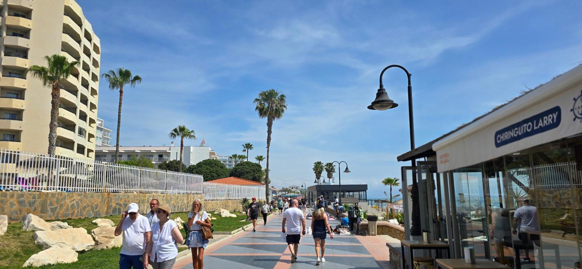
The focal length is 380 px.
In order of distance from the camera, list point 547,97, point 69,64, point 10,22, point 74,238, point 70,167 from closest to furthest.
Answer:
point 547,97 → point 74,238 → point 70,167 → point 69,64 → point 10,22

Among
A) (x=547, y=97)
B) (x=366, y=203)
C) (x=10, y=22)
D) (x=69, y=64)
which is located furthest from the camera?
(x=10, y=22)

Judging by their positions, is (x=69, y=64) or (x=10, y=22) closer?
(x=69, y=64)

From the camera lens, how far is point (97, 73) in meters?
52.7

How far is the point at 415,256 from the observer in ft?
25.5

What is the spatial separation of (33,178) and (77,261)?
19.9ft

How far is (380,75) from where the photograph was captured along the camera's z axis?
9516 mm

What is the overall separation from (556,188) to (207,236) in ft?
19.3

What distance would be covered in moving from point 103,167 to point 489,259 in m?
15.5

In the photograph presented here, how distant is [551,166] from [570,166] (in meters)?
0.24

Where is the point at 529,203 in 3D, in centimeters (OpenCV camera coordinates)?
(343, 99, 549)

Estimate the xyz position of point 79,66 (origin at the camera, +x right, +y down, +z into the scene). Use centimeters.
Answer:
(-2502, -805, 4506)

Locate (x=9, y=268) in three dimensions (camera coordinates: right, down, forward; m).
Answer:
(-5.86, 2.79, 7.95)

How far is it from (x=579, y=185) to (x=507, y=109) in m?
2.61

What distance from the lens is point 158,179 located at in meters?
21.2

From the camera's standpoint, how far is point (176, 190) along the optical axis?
23.7m

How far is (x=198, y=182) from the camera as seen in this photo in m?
28.0

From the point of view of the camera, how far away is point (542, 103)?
2.96 m

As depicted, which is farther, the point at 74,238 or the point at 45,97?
the point at 45,97

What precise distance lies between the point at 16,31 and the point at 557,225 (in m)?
47.8

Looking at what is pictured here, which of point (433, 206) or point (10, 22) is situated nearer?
point (433, 206)

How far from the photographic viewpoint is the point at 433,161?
757 centimetres

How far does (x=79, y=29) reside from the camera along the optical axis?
44.8m
